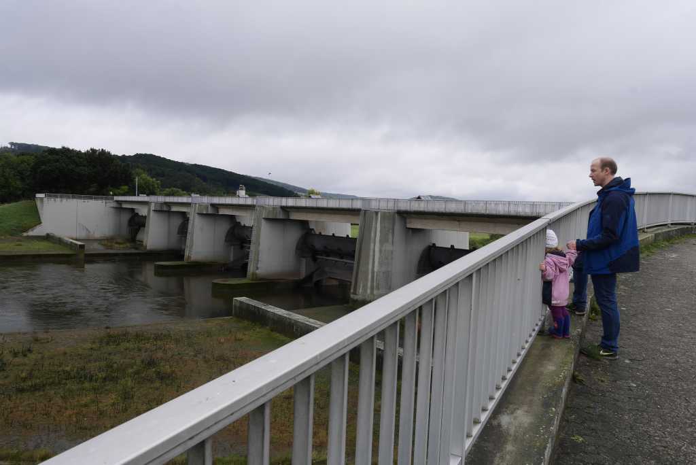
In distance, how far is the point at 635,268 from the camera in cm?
433

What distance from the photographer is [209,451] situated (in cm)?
94

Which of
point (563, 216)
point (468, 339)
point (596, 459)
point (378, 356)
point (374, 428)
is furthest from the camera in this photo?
point (378, 356)

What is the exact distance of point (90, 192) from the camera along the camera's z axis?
70.9m

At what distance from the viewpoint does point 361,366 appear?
154 cm

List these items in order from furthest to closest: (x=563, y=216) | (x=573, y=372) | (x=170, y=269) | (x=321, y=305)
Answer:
(x=170, y=269) → (x=321, y=305) → (x=563, y=216) → (x=573, y=372)

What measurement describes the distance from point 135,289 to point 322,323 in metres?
17.0

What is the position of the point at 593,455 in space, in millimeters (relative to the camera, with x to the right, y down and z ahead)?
(1530, 1390, 2969)

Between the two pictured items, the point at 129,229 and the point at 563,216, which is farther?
the point at 129,229

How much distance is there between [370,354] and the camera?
1.51 meters

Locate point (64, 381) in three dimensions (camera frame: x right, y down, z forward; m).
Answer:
(-6.78, 3.57, 11.37)

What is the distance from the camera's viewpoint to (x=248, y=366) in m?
1.06

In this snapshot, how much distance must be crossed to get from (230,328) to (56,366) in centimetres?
604

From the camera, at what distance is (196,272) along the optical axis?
3622 cm

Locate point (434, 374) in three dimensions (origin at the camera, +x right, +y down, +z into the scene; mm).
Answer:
(380, 625, 2086)

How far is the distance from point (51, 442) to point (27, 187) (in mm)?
76094

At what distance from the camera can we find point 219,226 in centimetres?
3931

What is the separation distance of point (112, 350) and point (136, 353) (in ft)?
2.96

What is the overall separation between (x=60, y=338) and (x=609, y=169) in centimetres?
1631

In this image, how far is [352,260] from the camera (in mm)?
30141

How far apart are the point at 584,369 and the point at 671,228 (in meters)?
13.5

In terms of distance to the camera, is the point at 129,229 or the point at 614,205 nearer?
the point at 614,205

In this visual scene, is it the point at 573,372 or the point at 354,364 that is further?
the point at 354,364
